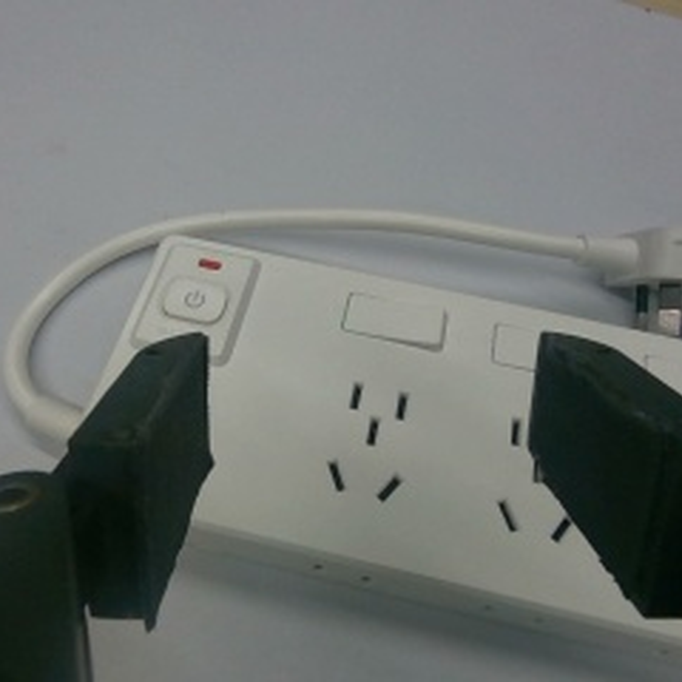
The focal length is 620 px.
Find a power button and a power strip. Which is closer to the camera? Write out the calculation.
Power button: at (197, 299), depth ≈ 18.2 cm
Power strip: at (376, 490), depth ≈ 15.8 cm
Depths: 15.8 < 18.2
Closer: power strip
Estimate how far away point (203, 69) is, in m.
0.276
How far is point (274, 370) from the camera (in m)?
0.174
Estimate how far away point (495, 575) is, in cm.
14.8
